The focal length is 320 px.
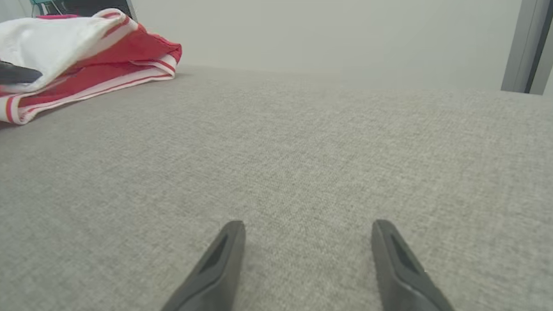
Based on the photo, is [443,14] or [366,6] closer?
[443,14]

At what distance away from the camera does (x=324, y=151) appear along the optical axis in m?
0.19

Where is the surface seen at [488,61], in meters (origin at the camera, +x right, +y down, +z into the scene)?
(0.330, -0.148, 0.486)

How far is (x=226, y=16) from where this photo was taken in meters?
0.77

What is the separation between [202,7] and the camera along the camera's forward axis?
796 millimetres

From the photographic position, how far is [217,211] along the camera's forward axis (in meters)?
0.15

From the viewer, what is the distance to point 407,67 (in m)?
0.57

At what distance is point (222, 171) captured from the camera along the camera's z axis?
7.20 inches

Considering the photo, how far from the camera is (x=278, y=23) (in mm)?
693

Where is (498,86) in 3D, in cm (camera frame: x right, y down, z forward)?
(35.2, -11.1, 49.0)

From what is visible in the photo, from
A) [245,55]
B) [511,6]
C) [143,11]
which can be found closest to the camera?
[511,6]

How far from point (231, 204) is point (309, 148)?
0.07m

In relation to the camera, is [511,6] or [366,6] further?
[366,6]

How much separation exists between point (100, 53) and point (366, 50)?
0.44 metres

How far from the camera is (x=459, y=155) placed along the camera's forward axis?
0.545 ft

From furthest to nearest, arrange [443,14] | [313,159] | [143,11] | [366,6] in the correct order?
[143,11]
[366,6]
[443,14]
[313,159]

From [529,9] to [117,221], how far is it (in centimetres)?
55.6

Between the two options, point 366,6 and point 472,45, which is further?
point 366,6

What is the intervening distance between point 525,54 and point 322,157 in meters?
0.45

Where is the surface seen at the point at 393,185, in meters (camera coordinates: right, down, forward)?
(0.056, 0.014, 0.148)

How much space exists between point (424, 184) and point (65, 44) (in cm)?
31.7

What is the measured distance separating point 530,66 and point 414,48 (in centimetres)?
17.5

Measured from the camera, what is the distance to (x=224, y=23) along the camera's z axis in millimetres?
779
